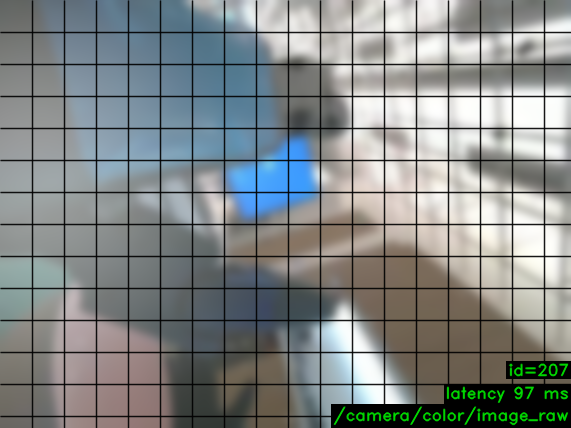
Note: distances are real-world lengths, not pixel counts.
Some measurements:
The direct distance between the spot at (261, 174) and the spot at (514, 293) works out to 2.7 meters.
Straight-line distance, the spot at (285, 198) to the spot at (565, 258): 2.3 meters.
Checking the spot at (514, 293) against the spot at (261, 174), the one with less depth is the spot at (261, 174).
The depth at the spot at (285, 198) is 1.5 meters.
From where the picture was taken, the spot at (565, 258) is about 2.5 meters away.
